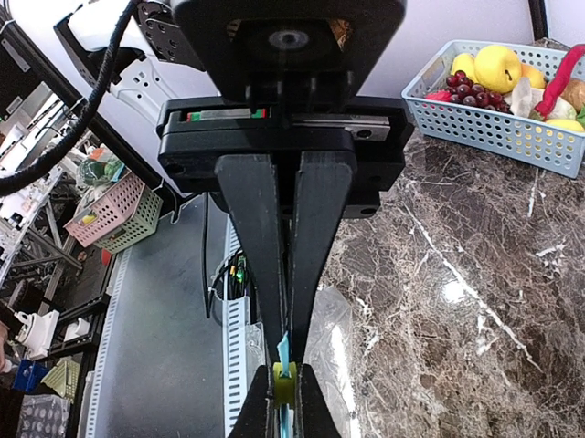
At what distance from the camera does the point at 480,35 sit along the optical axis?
51.6cm

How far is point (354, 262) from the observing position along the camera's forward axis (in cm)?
40.6

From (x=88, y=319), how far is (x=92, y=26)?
2.257 ft

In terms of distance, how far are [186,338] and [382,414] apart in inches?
13.04

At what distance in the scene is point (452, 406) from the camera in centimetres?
23.6

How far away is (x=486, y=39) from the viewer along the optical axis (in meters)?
0.523

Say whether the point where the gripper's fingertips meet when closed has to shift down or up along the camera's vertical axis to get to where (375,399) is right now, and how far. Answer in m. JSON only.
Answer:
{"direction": "down", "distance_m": 0.136}

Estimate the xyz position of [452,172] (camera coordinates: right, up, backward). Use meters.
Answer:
(0.243, 0.069, -0.407)

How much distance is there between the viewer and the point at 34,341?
63.8cm

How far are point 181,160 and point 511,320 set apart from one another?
1.091 feet

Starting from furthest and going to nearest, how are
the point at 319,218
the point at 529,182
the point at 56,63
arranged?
the point at 56,63, the point at 529,182, the point at 319,218

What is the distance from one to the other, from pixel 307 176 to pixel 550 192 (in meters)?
0.388

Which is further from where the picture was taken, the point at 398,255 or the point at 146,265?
the point at 146,265

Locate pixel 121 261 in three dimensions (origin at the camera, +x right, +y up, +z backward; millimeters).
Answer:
(-437, -112, -759)

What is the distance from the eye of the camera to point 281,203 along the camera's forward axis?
109mm

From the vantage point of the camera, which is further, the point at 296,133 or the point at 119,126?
the point at 119,126

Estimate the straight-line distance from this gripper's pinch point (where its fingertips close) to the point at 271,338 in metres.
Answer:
0.014

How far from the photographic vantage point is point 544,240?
0.903ft

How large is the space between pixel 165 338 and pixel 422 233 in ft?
1.457

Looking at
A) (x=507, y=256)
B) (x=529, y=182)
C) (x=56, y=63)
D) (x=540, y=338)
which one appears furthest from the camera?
(x=56, y=63)

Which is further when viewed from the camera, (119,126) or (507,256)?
(119,126)

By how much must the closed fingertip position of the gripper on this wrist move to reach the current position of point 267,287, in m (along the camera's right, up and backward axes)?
(-0.006, 0.030, -0.007)

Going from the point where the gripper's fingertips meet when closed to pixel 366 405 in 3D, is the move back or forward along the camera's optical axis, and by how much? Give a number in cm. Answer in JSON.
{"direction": "forward", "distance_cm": 18.9}

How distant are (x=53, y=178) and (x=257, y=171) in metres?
3.861

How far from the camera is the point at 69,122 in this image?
0.750 meters

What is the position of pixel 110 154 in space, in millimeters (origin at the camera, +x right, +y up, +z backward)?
(-443, 166, -704)

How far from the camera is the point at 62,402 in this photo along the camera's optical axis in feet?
1.745
